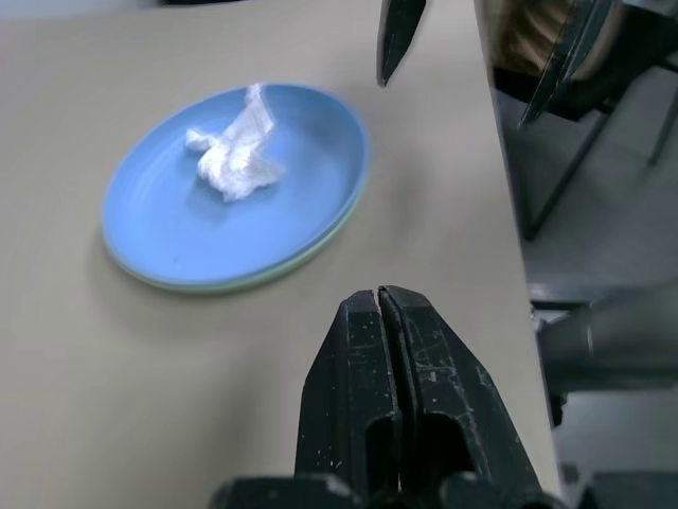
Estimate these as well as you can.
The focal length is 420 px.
<question>What's the depth of point x=498, y=136 in this frame (m)?</question>
<answer>Roughly 0.32 m from the viewpoint.</answer>
<question>Of point x=656, y=335 and point x=500, y=328, is the latter farther from the camera? Write 1 for yes and 0 for no.</question>
<answer>0</answer>
<question>Need depth of point x=246, y=181 from the camera. (Unit: m)</question>
<answer>Close to 0.30 m.</answer>
